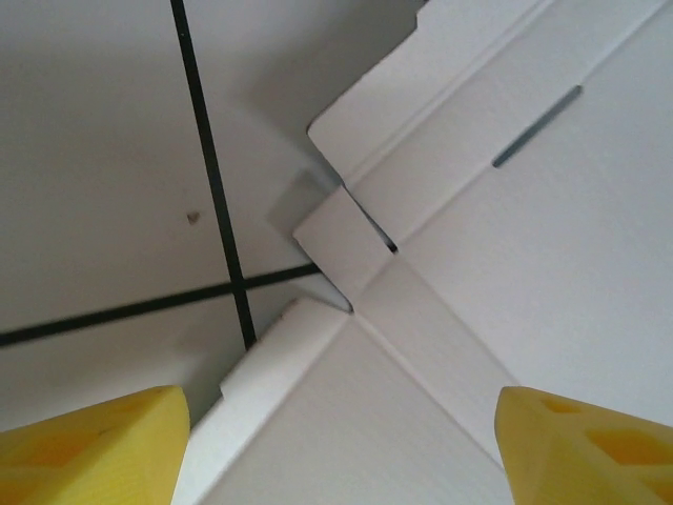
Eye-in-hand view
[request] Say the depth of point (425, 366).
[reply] That's 15.6 centimetres.
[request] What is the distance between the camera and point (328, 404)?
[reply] Close to 14.0 centimetres.
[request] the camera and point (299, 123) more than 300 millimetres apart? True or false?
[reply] false
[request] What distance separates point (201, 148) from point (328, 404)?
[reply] 9.3 centimetres or so.
